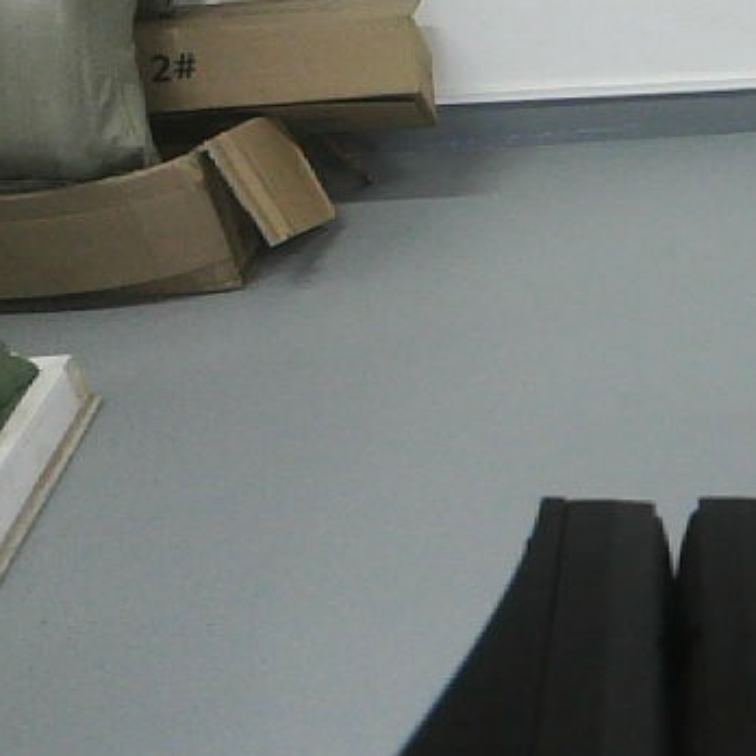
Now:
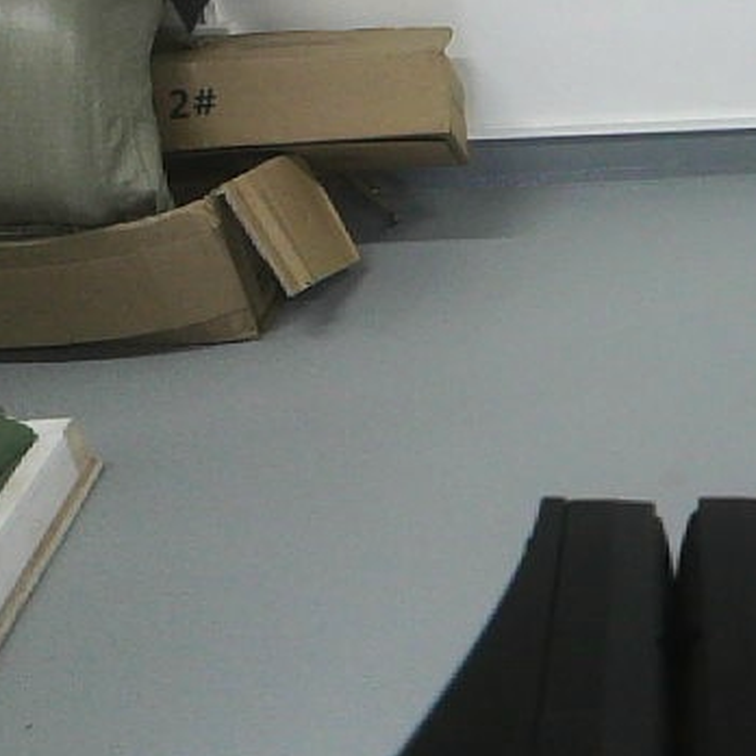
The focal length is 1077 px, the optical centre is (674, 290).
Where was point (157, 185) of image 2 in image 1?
[144, 142]
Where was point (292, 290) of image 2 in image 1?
[273, 240]
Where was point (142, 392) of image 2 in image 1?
[133, 337]
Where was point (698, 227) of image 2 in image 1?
[657, 183]
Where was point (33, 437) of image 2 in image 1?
[36, 371]
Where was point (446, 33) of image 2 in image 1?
[414, 1]
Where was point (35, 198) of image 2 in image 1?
[30, 153]
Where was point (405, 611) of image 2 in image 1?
[389, 517]
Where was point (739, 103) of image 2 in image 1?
[694, 67]
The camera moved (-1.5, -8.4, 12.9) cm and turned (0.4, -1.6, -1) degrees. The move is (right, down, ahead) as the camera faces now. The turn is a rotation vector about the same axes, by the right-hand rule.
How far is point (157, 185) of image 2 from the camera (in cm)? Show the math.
Same point in image 1: (144, 142)
Lens distortion: small
Without the rotation = (144, 142) rotated by (-0.4, 1.6, 1) degrees = (184, 143)
Parallax in y = 143 − 185 = -42 px
Pixels from centre = 143 − 290 = -147 px
Depth = (focal length × move down − pixels from centre × move ahead) ÷ parallax = (1077 × (-8.4) − (-147) × 12.9) ÷ (-42) = (-9046.8 − (-1896.3)) ÷ (-42) = -7150.5 ÷ (-42) = 170.2 cm
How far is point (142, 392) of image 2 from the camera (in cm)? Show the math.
Same point in image 1: (133, 337)
Lens distortion: small
Without the rotation = (133, 337) rotated by (-0.4, 1.6, 1) degrees = (169, 335)
Parallax in y = 335 − 392 = -57 px
Pixels from centre = 335 − 290 = 45 px
Depth = (focal length × move down − pixels from centre × move ahead) ÷ parallax = (1077 × (-8.4) − 45 × 12.9) ÷ (-57) = (-9046.8 − 580.5) ÷ (-57) = -9627.3 ÷ (-57) = 168.9 cm
